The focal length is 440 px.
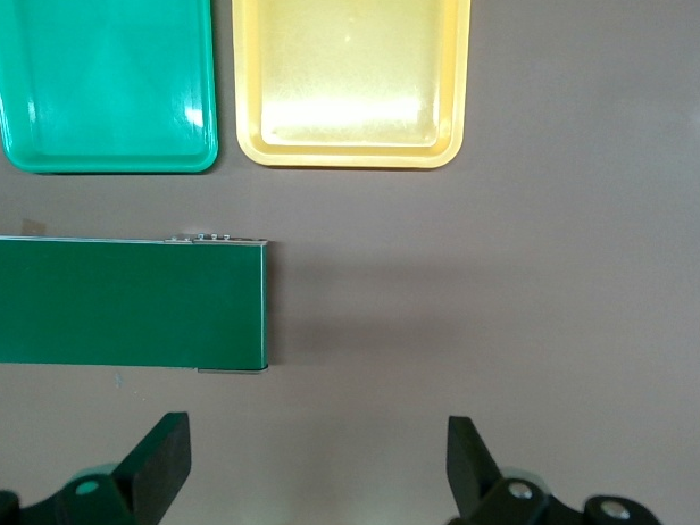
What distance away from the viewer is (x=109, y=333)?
0.513m

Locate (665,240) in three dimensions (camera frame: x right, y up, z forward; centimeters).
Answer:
(40.9, 2.9, 56.3)

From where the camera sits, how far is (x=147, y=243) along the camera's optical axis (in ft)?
1.623

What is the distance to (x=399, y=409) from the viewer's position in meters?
0.605

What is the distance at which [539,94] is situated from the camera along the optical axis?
529 mm

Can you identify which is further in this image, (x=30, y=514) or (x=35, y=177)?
(x=35, y=177)

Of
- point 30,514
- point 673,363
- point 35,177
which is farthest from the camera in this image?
point 673,363

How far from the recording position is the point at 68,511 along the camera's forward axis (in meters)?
0.097

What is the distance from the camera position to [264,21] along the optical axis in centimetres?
51.3

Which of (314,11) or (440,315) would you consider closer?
(314,11)

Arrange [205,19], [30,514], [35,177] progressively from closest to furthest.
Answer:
[30,514] < [205,19] < [35,177]

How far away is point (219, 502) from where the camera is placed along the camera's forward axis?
63.3cm

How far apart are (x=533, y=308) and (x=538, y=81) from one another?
285mm

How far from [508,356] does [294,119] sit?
41.5 cm

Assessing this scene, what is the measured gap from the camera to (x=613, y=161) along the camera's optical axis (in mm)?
544

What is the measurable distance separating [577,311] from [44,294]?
2.167ft

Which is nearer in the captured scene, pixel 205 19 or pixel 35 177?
pixel 205 19

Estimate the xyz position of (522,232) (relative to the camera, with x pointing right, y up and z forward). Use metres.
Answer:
(0.220, 0.038, 0.561)

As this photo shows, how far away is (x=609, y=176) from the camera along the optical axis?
0.548 m

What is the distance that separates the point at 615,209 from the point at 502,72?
0.740ft

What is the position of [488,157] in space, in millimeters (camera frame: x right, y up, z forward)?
(171, 130, 543)

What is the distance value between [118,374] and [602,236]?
2.190 feet

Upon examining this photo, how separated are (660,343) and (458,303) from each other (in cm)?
28.6
